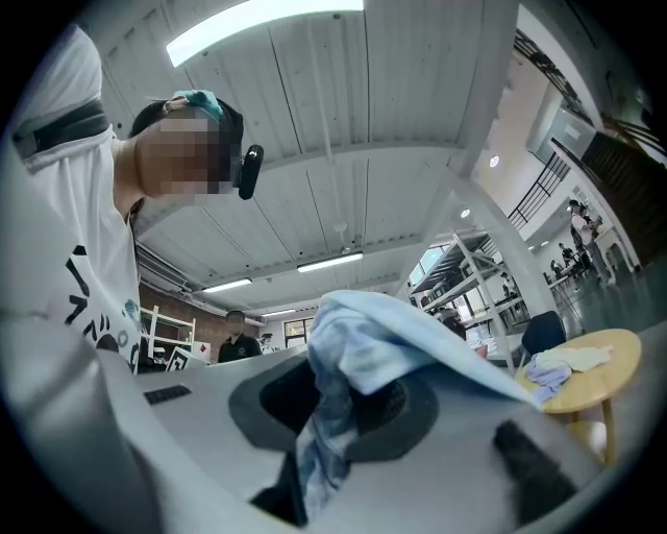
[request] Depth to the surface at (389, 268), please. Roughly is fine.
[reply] 446 cm
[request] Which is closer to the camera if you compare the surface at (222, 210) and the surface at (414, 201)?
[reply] the surface at (222, 210)
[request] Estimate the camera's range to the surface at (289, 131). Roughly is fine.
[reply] 123 cm
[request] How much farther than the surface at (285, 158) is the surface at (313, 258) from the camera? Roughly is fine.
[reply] 175 cm
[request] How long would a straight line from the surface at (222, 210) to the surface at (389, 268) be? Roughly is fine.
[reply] 415 cm
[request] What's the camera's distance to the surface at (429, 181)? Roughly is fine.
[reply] 201 cm
